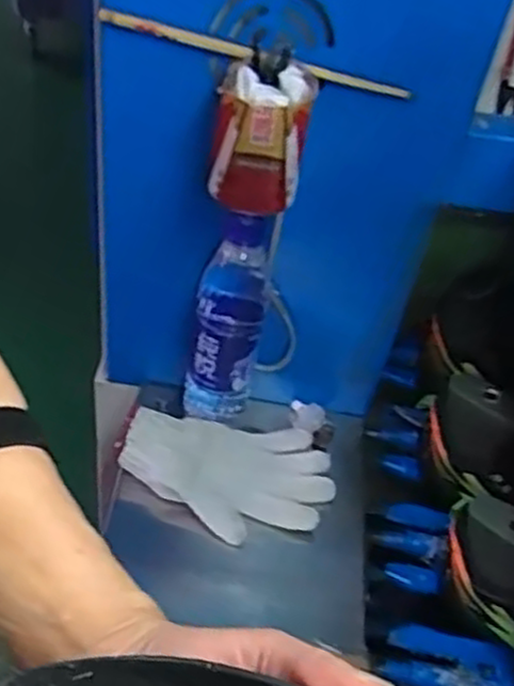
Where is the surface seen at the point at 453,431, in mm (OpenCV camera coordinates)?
(183, 85, 753)

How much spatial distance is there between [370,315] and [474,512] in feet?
0.721

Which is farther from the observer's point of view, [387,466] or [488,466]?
[387,466]

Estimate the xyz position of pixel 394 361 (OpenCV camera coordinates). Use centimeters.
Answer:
(16.0, 2.5, 95.7)

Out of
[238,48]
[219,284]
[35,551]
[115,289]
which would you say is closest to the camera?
[35,551]

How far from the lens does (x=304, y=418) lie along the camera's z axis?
80.1 cm

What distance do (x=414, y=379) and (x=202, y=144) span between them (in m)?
0.396

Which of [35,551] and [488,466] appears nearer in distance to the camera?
[35,551]

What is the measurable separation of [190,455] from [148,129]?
282 millimetres

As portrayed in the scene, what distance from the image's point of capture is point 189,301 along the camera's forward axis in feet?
2.555

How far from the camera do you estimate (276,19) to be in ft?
1.979

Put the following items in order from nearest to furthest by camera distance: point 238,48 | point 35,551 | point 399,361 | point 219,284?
point 35,551 < point 238,48 < point 219,284 < point 399,361

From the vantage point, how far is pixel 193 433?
2.405 feet

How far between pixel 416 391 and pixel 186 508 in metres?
0.342

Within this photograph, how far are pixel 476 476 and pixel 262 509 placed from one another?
0.646 feet

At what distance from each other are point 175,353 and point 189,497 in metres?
0.171

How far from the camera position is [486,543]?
2.080ft

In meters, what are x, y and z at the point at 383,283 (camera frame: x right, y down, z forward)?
(0.113, -0.051, 0.752)

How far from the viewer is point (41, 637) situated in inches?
10.98

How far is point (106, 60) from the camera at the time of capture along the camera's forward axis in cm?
64.7

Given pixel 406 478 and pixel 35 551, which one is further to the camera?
pixel 406 478

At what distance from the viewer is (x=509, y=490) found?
2.325 feet

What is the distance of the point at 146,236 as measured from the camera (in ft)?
2.523
